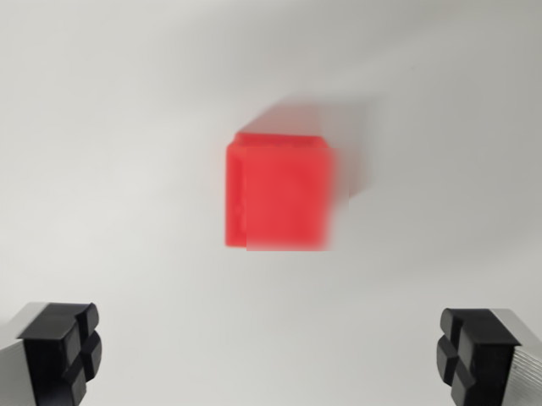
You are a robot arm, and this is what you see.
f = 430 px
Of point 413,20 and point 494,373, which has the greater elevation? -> point 494,373
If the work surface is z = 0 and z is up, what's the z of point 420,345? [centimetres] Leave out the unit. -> 0.0
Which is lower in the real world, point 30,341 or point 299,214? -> point 299,214
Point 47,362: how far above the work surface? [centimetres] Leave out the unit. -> 18.8
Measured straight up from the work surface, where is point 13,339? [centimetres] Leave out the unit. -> 18.8
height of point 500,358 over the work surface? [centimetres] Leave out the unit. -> 18.7
